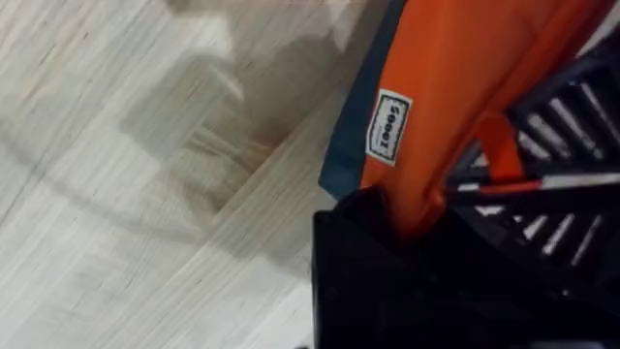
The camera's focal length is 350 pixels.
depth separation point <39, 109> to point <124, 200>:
3.0 centimeters
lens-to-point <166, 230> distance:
23.4 centimeters
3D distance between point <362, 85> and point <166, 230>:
15.6 centimeters
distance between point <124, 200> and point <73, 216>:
3.1 centimeters
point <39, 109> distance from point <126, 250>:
9.8 centimeters
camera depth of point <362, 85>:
20.6 centimeters
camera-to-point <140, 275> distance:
24.2 centimeters
